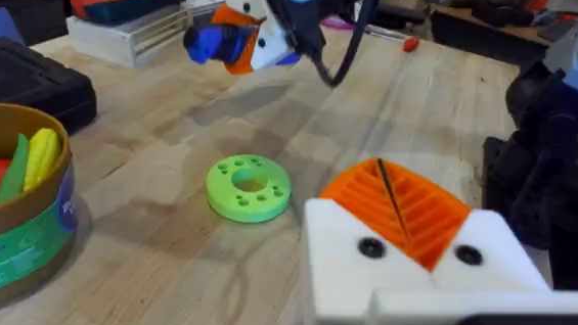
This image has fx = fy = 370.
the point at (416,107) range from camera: 61.2 centimetres
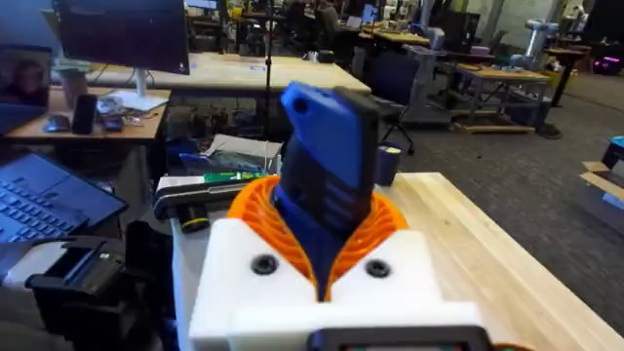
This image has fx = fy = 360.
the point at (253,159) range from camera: 116.7 centimetres
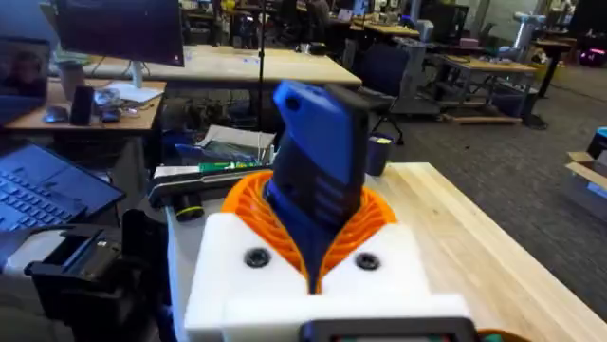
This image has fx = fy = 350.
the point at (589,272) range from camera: 209.3 centimetres
